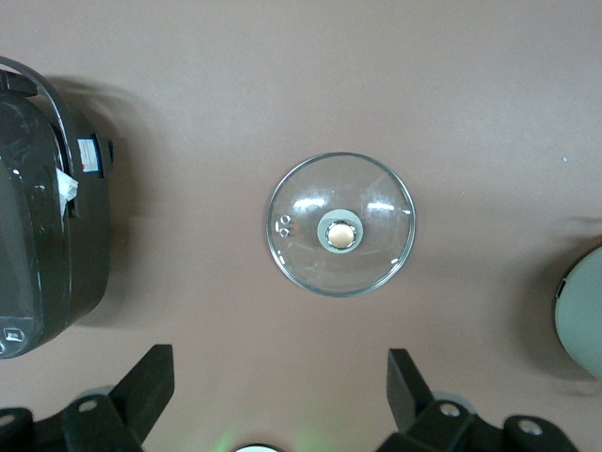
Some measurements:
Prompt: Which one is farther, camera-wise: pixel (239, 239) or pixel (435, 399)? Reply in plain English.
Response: Seen from the camera, of pixel (239, 239) and pixel (435, 399) the further one is pixel (239, 239).

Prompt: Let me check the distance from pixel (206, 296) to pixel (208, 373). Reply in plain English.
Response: Taking depth into account, pixel (206, 296) and pixel (208, 373) are 15.1 centimetres apart.

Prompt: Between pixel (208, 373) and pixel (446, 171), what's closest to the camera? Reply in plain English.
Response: For pixel (208, 373) versus pixel (446, 171), closer to the camera is pixel (446, 171).

